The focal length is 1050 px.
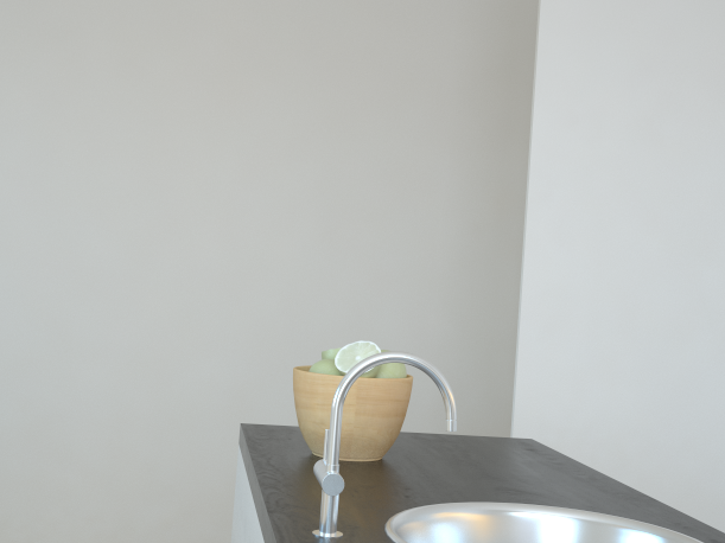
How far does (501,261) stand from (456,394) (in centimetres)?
59

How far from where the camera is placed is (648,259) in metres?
3.16

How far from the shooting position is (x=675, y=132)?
10.4ft

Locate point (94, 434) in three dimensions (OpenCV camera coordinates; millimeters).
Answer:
(-1072, 651, 4219)

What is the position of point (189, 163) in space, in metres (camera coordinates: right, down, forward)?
(-0.71, -0.44, 4.28)

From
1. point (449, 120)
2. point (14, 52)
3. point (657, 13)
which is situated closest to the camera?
point (657, 13)

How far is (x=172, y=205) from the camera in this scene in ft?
14.0

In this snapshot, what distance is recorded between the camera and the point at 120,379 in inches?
167

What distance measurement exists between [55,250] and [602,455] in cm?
230

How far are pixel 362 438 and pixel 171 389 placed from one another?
8.77 feet

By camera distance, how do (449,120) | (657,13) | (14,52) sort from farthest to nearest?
1. (449,120)
2. (14,52)
3. (657,13)

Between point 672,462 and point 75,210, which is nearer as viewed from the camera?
point 672,462

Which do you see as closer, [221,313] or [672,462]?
[672,462]

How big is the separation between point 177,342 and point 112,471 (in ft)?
1.88

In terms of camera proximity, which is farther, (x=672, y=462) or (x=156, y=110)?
(x=156, y=110)

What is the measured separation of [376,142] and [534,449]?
2.55 meters

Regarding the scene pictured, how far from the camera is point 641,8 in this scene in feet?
10.4

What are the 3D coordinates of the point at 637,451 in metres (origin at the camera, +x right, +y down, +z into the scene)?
(0.82, 0.53, 3.15)

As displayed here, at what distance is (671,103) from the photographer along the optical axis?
10.4 feet

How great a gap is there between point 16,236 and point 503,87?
2.12 m

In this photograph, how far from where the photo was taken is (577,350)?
3.12 metres

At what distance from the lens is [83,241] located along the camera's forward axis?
4214 mm

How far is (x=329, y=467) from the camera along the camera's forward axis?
1220 mm
